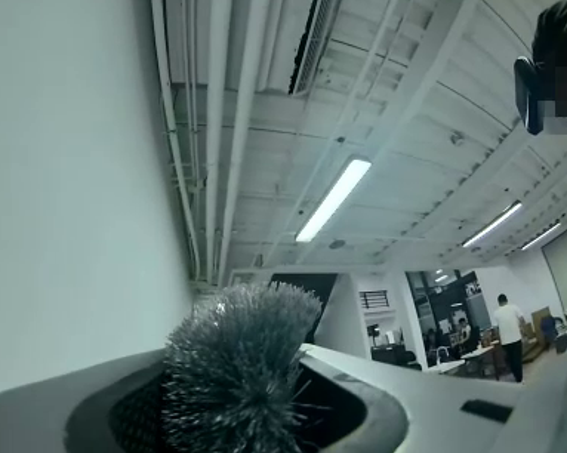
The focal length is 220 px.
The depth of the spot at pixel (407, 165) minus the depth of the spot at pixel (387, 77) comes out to 0.80 metres.
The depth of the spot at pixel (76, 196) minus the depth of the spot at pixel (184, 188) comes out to -1.13 metres.
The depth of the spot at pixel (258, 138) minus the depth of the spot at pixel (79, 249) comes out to 1.33 metres.
